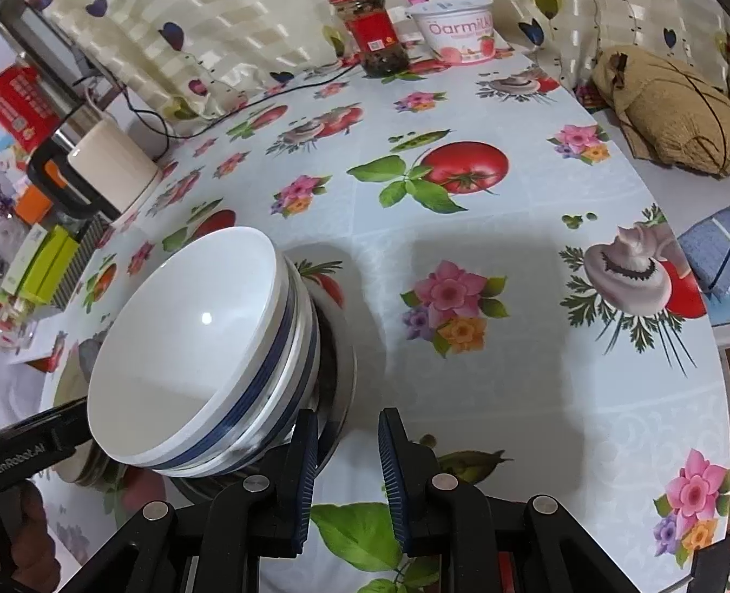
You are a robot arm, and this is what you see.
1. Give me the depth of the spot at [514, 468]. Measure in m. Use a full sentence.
In this image, the depth of the spot at [514, 468] is roughly 0.121 m.
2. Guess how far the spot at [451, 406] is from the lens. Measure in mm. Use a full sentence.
In this image, the depth of the spot at [451, 406] is roughly 146 mm.
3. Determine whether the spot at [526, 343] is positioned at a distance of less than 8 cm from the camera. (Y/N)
N
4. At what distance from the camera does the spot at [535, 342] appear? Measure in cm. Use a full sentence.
The range from the camera to the spot at [535, 342] is 14.7 cm.
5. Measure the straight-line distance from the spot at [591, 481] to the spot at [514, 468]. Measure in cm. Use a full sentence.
The distance separating the spot at [591, 481] and the spot at [514, 468] is roughly 3.9 cm.
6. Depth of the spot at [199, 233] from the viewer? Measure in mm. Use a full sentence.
Seen from the camera, the spot at [199, 233] lies at a depth of 320 mm.
